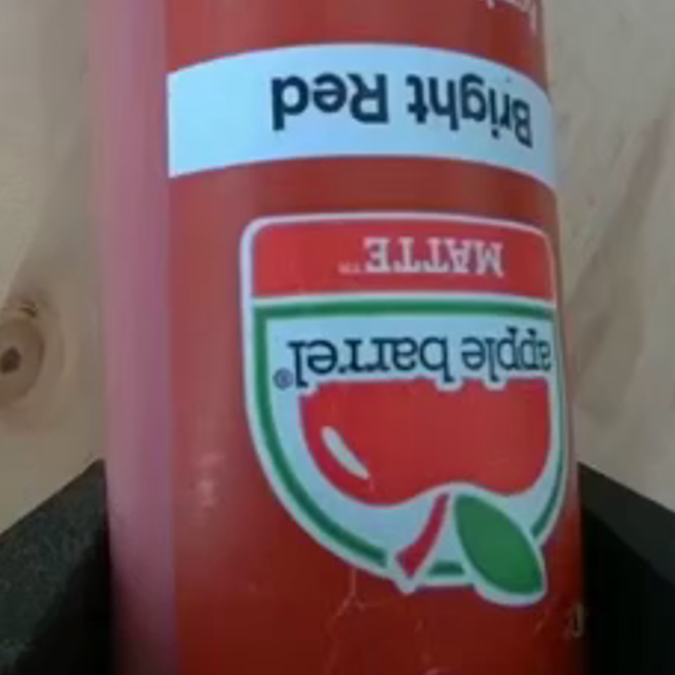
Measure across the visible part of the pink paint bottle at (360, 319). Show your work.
True size ≈ 3.7 cm
Edge pixels: (104, 322), (557, 317)
Size in the image = √((557 − 104)² + (322 − 317)²) = 453 px
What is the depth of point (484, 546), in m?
0.071
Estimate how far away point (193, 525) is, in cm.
7.2
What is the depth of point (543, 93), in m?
0.085
